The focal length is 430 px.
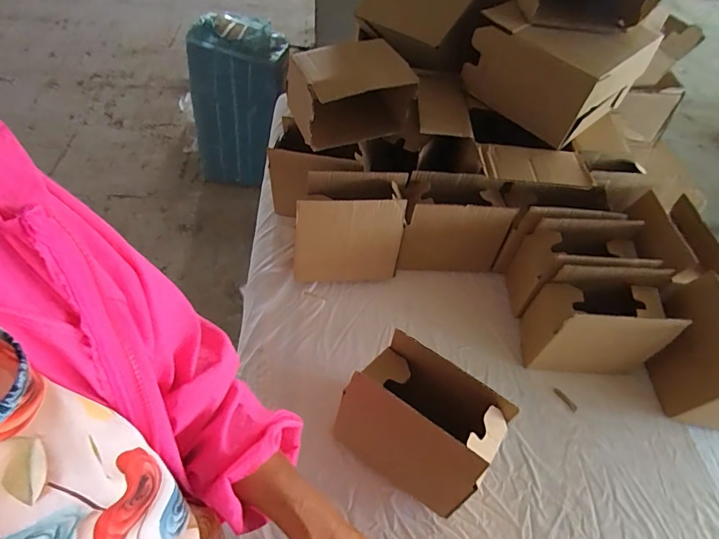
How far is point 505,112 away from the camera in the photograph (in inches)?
31.06

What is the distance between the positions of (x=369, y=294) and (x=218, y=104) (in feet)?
3.91

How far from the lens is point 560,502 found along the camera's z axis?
576 millimetres

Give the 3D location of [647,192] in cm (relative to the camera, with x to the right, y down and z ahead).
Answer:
(52.0, -14.0, 77.9)

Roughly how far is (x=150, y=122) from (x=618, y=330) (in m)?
2.27

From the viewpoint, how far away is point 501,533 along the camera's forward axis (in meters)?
0.55

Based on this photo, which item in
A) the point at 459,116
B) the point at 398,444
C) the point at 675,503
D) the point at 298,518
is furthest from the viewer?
the point at 459,116

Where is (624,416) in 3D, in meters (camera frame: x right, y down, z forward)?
(0.413, 0.229, 0.672)

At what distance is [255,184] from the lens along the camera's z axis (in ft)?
6.31

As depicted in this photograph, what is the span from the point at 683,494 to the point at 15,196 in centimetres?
81.6

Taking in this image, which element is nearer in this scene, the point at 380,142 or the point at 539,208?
the point at 539,208

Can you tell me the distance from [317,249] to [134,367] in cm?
46.7

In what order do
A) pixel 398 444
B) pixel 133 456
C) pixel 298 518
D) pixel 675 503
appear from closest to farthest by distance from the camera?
1. pixel 133 456
2. pixel 298 518
3. pixel 398 444
4. pixel 675 503

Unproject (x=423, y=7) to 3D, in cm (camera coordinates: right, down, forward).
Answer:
(17.4, -71.2, 117.3)

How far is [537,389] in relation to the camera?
0.67 metres

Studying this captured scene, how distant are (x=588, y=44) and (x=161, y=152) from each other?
192.3 centimetres

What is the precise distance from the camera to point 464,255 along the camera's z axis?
794mm

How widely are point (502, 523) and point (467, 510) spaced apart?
46 mm

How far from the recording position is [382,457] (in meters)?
0.54

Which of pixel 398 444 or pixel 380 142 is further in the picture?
pixel 380 142

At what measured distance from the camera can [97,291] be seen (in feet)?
0.78

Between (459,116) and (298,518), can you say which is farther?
(459,116)

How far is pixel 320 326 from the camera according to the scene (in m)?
0.72
